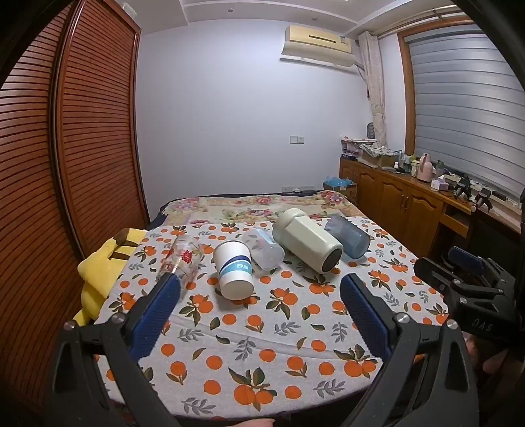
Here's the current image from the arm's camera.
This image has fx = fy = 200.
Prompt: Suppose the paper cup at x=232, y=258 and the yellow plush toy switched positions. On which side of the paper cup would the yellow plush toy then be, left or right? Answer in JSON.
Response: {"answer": "right"}

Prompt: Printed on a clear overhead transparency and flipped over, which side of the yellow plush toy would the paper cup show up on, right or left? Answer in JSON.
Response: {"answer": "left"}

